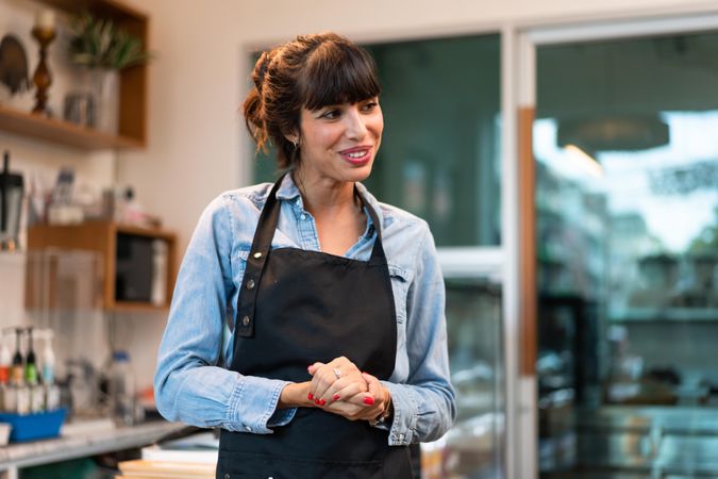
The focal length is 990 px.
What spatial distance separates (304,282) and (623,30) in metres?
2.78

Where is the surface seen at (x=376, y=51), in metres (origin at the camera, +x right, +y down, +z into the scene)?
(0.07, -0.78, 4.09)

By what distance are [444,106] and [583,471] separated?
1.51 m

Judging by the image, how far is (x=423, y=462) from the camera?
263 cm

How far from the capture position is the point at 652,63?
12.2 feet

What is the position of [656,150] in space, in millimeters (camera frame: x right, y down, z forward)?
(1112, -331, 3693)

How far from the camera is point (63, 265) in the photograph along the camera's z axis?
11.7ft

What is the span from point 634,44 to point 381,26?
100 cm

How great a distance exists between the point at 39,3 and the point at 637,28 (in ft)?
7.57

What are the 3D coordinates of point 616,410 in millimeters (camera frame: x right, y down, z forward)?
(971, 644, 3734)

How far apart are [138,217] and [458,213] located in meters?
1.26

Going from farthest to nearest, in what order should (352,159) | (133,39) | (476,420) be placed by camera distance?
(133,39) → (476,420) → (352,159)

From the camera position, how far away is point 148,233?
12.8 ft

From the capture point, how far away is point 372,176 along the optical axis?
13.2 ft

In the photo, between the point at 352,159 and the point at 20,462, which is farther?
the point at 20,462

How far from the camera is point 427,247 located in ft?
4.94

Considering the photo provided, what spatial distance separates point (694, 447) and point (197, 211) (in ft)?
7.11

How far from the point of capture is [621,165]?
148 inches

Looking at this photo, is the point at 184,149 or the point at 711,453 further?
the point at 184,149

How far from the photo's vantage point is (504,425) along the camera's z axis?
12.0ft

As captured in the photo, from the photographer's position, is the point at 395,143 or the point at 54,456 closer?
the point at 54,456

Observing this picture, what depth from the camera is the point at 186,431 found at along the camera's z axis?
224 centimetres

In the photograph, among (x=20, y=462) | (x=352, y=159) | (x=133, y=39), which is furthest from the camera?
(x=133, y=39)
